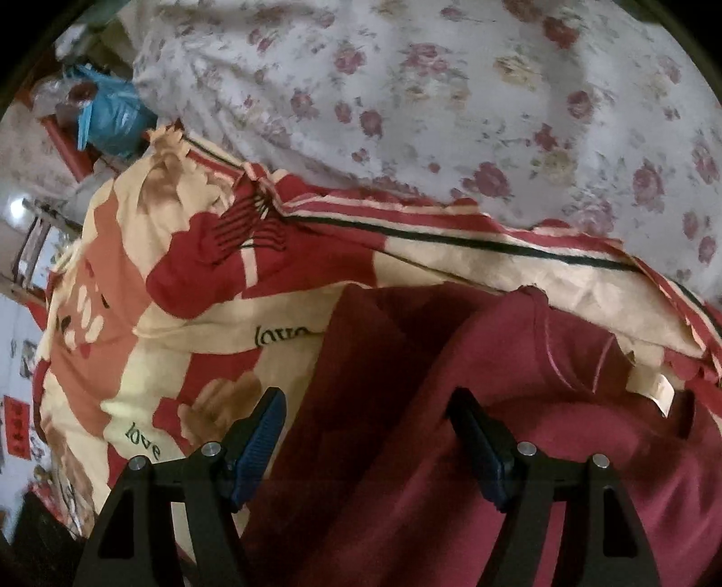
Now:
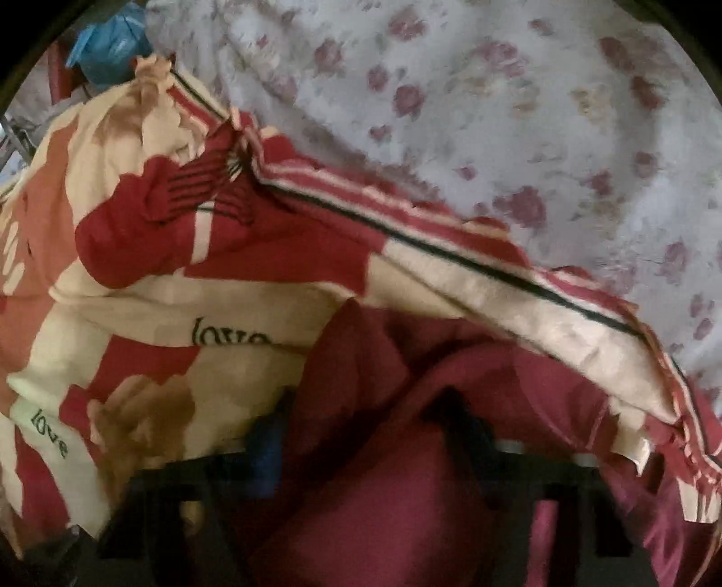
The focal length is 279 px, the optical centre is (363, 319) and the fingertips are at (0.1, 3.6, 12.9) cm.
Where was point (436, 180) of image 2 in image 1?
[413, 180]
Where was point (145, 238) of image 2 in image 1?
[204, 277]
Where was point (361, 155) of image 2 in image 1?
[353, 176]
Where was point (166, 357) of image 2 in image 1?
[237, 360]
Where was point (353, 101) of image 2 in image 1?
[332, 135]
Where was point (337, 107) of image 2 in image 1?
[323, 143]
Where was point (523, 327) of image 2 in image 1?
[509, 283]
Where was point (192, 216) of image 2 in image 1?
[239, 252]
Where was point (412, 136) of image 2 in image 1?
[384, 150]
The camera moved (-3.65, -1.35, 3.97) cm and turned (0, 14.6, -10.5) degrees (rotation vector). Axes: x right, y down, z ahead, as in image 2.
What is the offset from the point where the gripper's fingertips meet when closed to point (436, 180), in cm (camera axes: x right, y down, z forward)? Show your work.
In image 1: (413, 180)
Lens distortion: noticeable, but triangulation still works here
With the camera's turn undone = (413, 180) rotated by (0, -14.6, 10.5) degrees = (366, 188)
Shift in x = 366 - 436 = -70 px
Pixels from centre = 366 - 363 = 3 px
Depth = (focal length * move right - pixels from centre * move ahead) / shift = (279 * (-3.65) - 3 * 3.97) / (-70) = (-1018.35 - 11.91) / (-70) = -1030.26 / (-70) = 14.7 cm
Right of the camera ~ 4.4 cm
Down from the camera ~ -8.3 cm
Offset = (right, down, depth) - fingertips = (4.4, -8.3, 14.7) - (0.1, 3.6, 12.9) = (4.3, -11.9, 1.8) cm
Would closing now pinch that exact spot? no
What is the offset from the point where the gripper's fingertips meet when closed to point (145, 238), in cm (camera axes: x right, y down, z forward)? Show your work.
In image 1: (204, 277)
Lens distortion: too large to triangulate
Estimated depth ~ 15.1 cm
Right of the camera ~ -15.9 cm
Down from the camera ~ -5.9 cm
Offset = (right, down, depth) - fingertips = (-15.9, -5.9, 15.1) - (0.1, 3.6, 12.9) = (-16.0, -9.5, 2.2) cm
Would closing now pinch that exact spot? no
